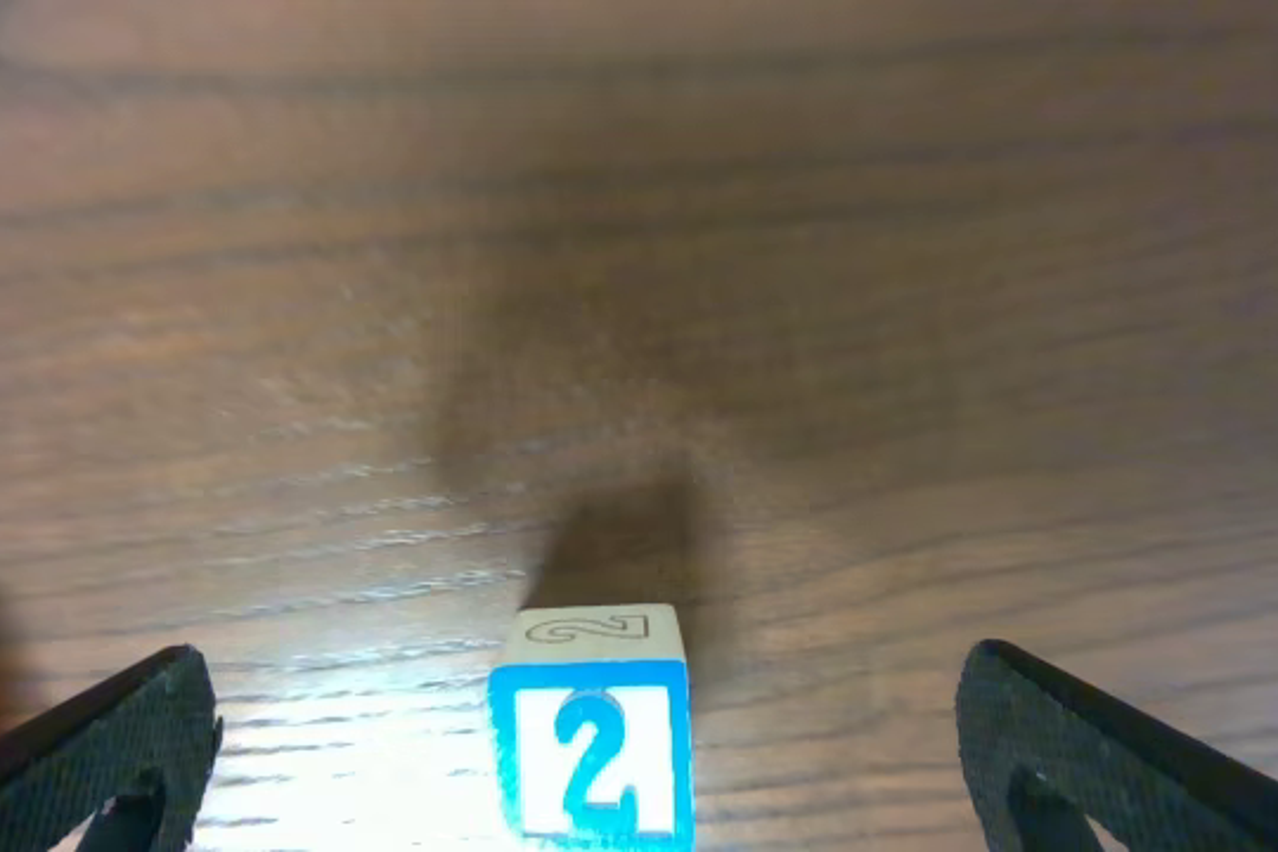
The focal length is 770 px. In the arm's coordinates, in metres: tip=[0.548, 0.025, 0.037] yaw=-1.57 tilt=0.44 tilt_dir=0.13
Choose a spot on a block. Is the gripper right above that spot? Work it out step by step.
Block: pixel (590, 675)
Going straight down, the gripper lands at: (581, 665)
Error right in the picture ~ 0.001 m
Error up in the picture ~ -0.001 m
Picture right, in the arm's axes = (cos(yaw), sin(yaw)) = (cos(-1.57), sin(-1.57)) = (0.001, -1.000)
Picture up, in the arm's axes = (-sin(yaw), cos(yaw)) = (1.000, 0.001)
Move = error right * picture right + error up * picture up = 0.001 * (0.001, -1.000) + (-0.001) * (1.000, 0.001) = (-0.001, -0.001) m
Target = tip + move = (0.548, 0.025) + (-0.001, -0.001) = (0.547, 0.024) m
Distance to move = sqrt((-0.001)**2 + (-0.001)**2) = 0.001 m
Lined up (within 0.02 m)? 0.001 < 0.02, so yes
